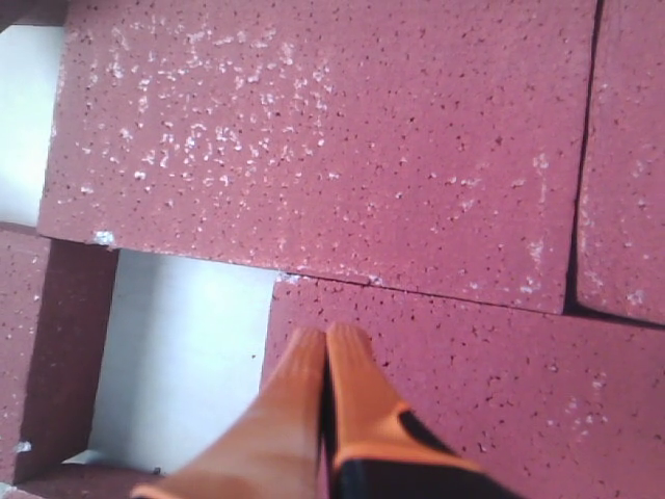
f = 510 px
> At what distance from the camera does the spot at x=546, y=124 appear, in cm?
18.8 centimeters.
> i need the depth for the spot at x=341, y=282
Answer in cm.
20.6 centimeters.
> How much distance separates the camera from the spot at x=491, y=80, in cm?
19.4 centimeters.
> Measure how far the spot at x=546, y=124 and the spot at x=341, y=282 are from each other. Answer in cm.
9.7 centimeters.
